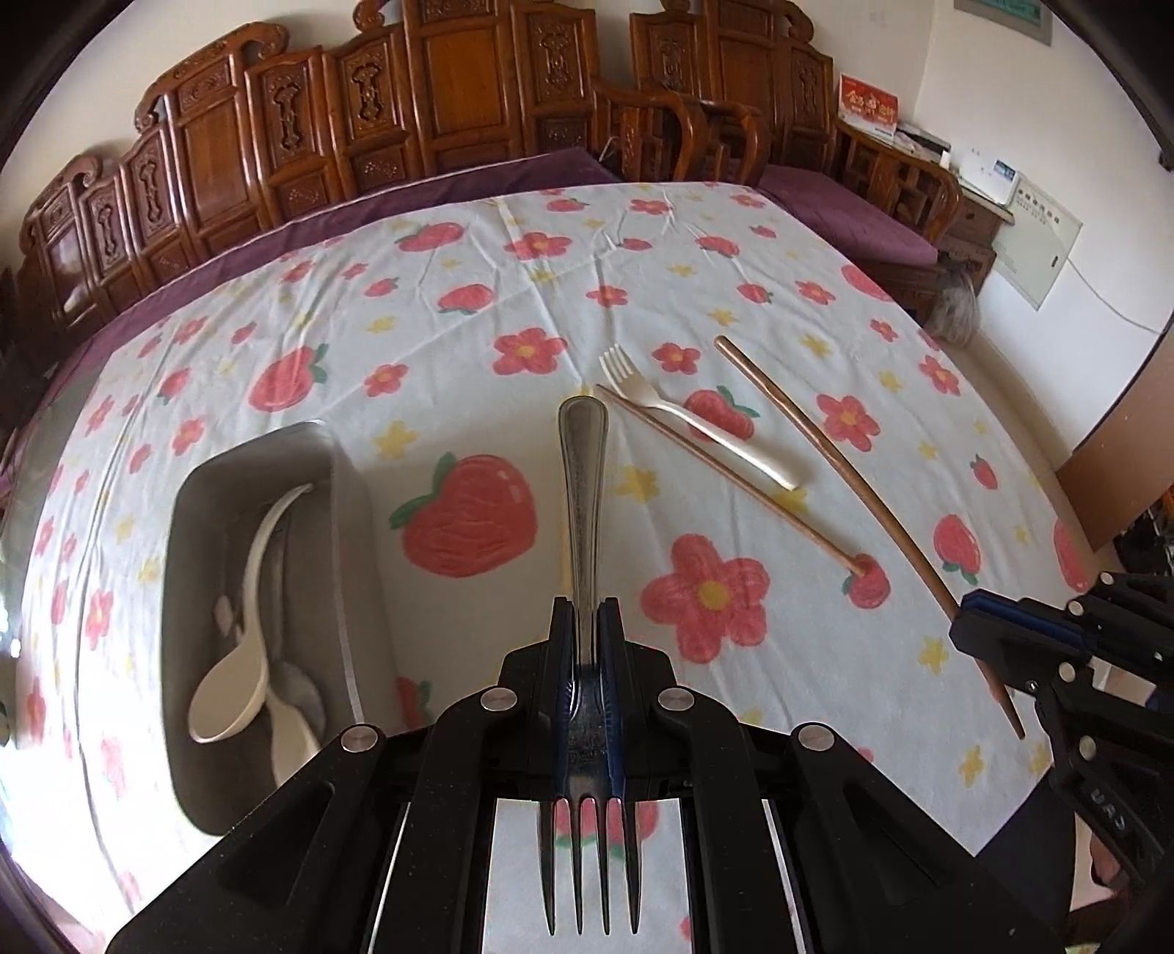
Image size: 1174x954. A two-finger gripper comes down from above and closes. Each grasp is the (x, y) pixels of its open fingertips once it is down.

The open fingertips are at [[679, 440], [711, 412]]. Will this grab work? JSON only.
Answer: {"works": true}

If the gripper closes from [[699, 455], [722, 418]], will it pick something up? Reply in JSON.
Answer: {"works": true}

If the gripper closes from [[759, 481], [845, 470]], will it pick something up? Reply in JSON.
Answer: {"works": true}

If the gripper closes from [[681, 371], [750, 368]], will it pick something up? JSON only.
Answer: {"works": false, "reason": "off_balance"}

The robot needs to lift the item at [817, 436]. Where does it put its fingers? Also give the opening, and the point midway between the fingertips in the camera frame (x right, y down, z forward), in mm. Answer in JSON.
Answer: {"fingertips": [[744, 435], [828, 429]], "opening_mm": 57, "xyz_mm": [113, -37, 232]}

